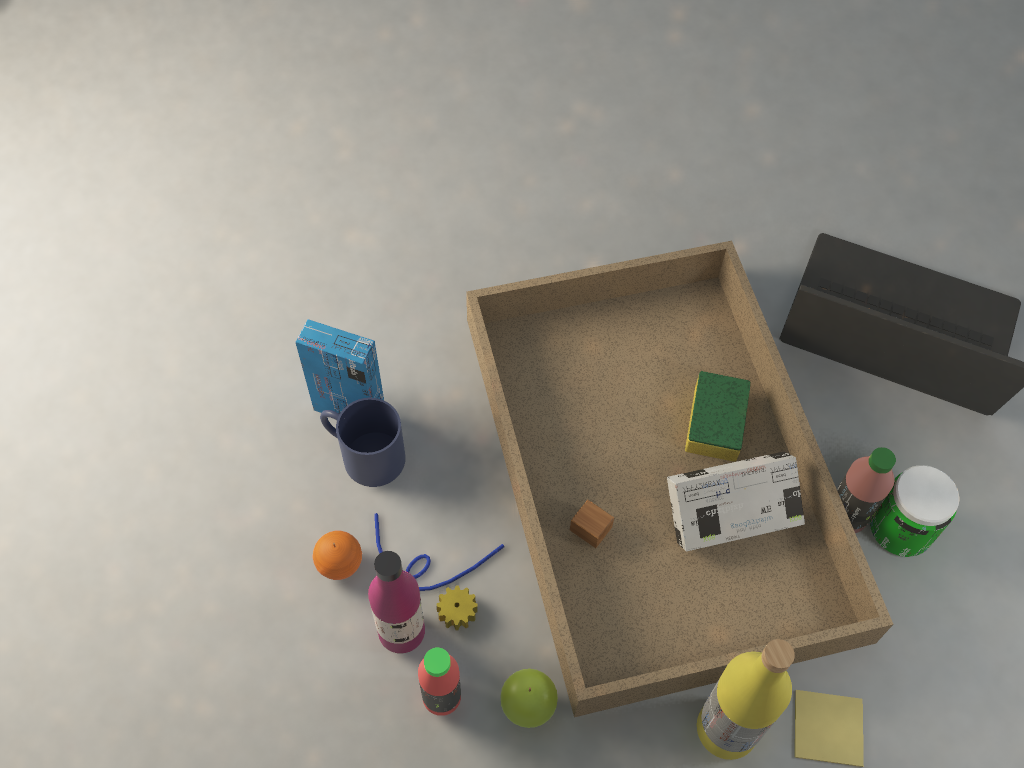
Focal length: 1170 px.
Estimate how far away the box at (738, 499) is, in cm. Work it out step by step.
Actual size ≈ 17.2 cm
Edges: (673, 514), (799, 487)
Size in pixels = √((799 − 673)² + (514 − 487)²) = 129 px
Distance = focal length × actual size / size in pixels = 1170 × 17.2 / 129 = 156.0 cm
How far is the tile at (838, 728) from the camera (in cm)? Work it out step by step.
Actual size ≈ 8.2 cm
Edges: (795, 728), (862, 728)
Size in pixels = 862 − 795 = 67 px
Distance = focal length × actual size / size in pixels = 1170 × 8.2 / 67 = 143.2 cm
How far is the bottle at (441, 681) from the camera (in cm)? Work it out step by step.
Actual size ≈ 4.7 cm
Edges: (419, 683), (459, 680)
Size in pixels = √((459 − 419)² + (683 − 680)²) = 40 px
Distance = focal length × actual size / size in pixels = 1170 × 4.7 / 40 = 137.5 cm
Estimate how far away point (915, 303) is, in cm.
174.7
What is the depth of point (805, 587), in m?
1.529
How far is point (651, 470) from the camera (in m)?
1.611
